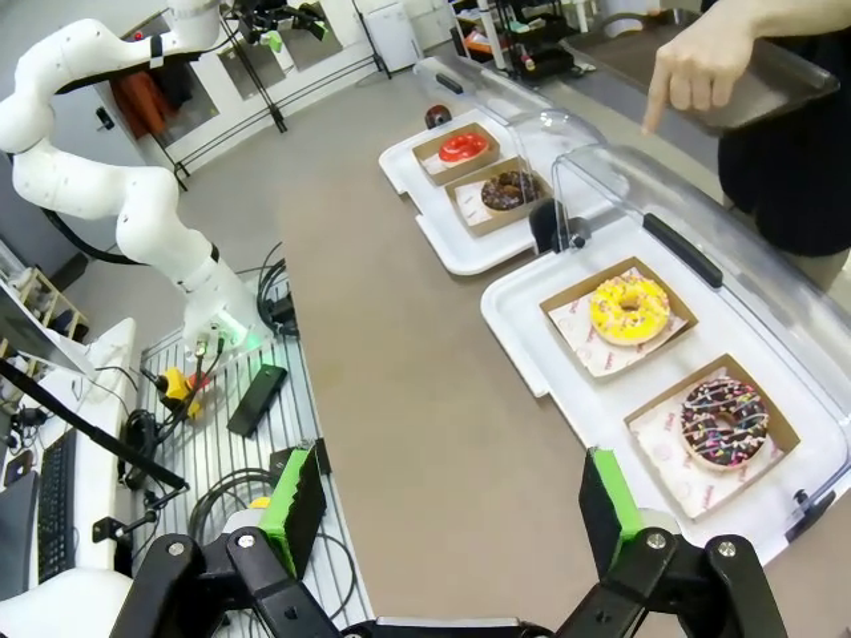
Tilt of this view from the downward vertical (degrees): 44
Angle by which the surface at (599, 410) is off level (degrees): 1
